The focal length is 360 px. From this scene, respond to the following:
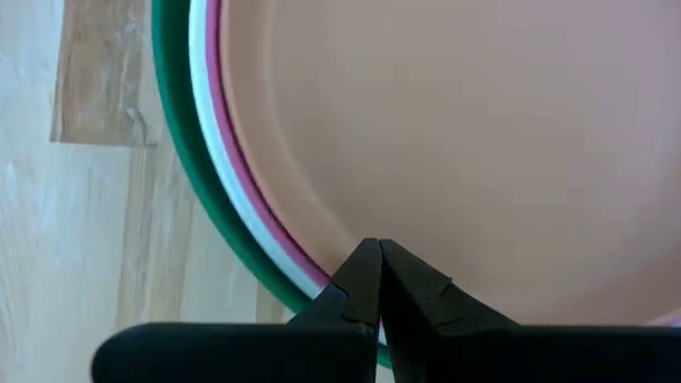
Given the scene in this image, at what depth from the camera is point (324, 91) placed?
118 mm

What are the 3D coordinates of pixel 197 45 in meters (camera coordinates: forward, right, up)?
(0.108, -0.044, 0.045)

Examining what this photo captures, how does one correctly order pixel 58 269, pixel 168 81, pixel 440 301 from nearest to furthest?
pixel 440 301 < pixel 168 81 < pixel 58 269

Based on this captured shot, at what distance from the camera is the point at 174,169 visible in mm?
152

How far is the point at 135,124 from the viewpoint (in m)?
0.151

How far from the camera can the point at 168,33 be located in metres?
0.115

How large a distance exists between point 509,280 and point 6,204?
19.9 centimetres

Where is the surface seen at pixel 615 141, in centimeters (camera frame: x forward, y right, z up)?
(11.8, 9.3, 1.7)

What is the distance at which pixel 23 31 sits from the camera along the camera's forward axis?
5.89 inches

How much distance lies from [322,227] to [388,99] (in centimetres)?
4.8

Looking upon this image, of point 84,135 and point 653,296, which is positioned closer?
point 653,296

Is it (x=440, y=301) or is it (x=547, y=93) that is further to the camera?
(x=547, y=93)

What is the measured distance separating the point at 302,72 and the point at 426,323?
89 millimetres

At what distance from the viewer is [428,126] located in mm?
118

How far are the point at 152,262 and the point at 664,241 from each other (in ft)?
0.629

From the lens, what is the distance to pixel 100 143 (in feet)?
0.491

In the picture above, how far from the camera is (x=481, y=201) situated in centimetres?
11.9
